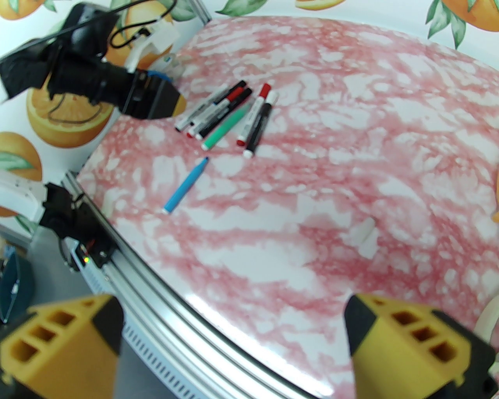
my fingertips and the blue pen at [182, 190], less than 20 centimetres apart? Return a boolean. False
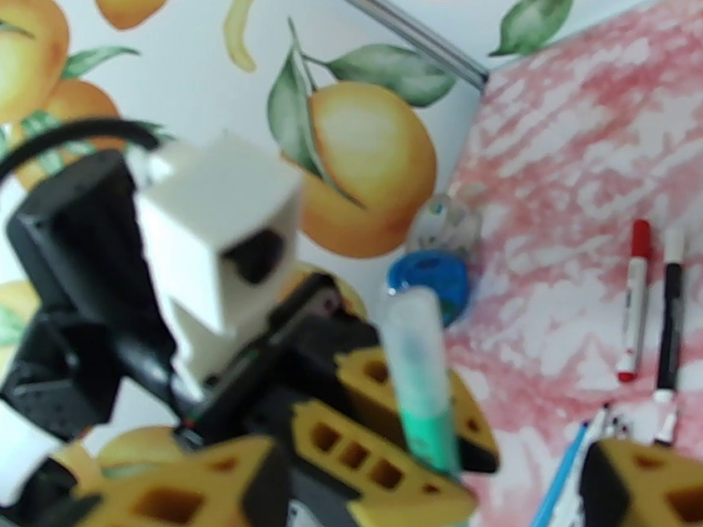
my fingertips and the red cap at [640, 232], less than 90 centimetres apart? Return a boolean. True
